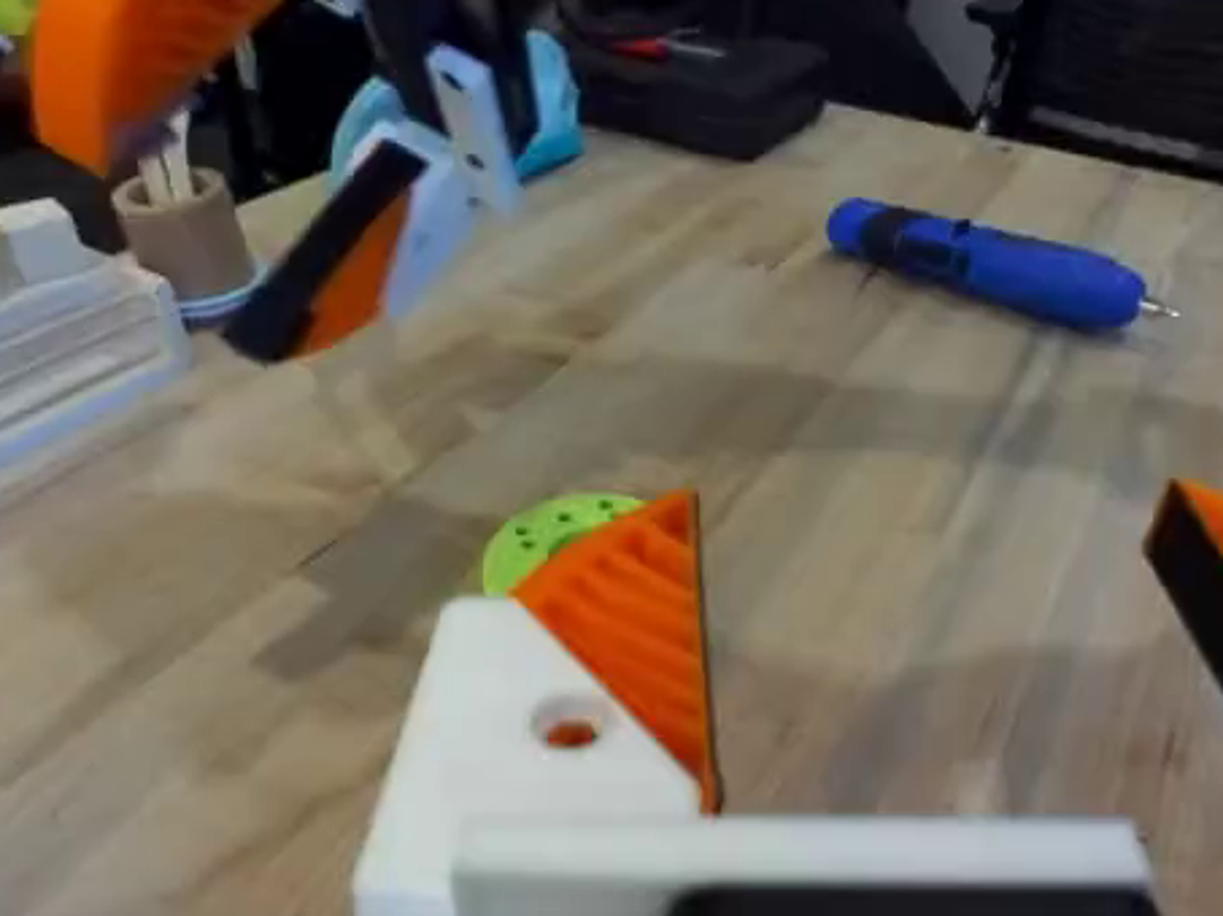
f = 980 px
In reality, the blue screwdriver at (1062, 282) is four centimetres wide.
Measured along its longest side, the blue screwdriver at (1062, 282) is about twenty-three centimetres.
